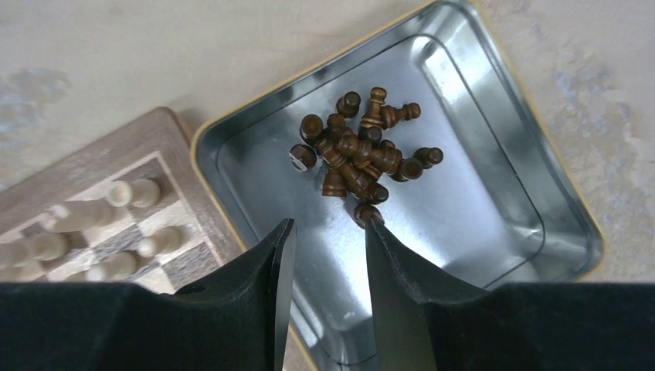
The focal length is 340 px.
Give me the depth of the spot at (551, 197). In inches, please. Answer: about 8.4 in
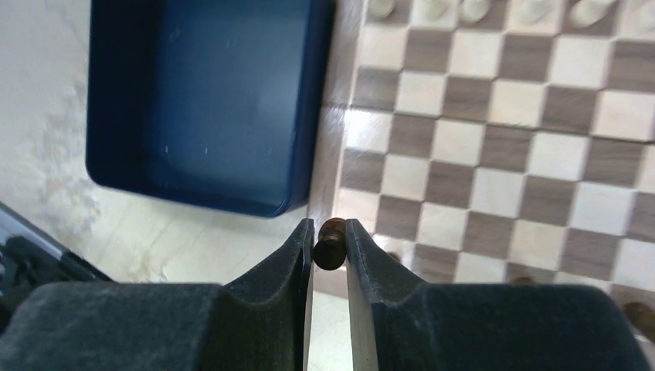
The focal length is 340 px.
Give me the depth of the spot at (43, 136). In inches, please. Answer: about 14.1 in
